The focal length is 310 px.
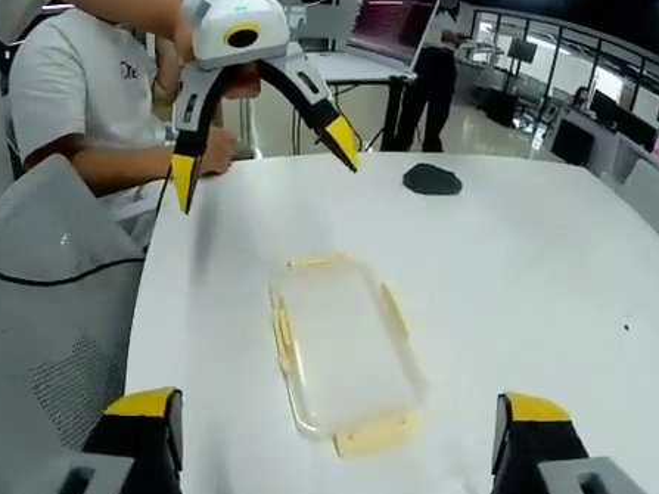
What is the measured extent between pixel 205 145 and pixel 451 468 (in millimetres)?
336

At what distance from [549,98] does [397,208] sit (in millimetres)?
4831

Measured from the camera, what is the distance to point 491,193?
517mm

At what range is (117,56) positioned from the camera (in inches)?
17.57

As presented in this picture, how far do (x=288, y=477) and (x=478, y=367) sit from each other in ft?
0.628

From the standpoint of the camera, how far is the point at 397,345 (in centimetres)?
26.9

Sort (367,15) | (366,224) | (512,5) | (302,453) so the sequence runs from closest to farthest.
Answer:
(302,453), (366,224), (367,15), (512,5)

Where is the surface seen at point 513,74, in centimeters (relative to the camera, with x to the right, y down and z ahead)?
(283.5, -265.5, 362.9)

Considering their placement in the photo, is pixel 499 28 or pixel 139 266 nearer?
pixel 139 266

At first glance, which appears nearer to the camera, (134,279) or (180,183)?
(180,183)

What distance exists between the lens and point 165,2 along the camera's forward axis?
213mm

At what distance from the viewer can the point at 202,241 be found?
35.9 centimetres

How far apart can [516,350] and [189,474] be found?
1.038 ft

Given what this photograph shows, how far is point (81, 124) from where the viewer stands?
1.324 feet

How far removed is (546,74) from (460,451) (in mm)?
5230

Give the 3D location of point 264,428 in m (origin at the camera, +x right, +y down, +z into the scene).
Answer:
(-0.049, 0.137, 0.203)

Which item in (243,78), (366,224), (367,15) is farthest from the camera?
(367,15)

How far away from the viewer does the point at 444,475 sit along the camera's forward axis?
17.7 cm

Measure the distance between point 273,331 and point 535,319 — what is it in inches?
11.47

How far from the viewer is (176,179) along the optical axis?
233mm

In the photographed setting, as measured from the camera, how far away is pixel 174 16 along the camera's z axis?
224mm

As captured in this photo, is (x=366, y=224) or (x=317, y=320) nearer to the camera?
(x=317, y=320)

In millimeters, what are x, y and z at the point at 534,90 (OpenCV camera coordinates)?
(3088, -2353, 3502)
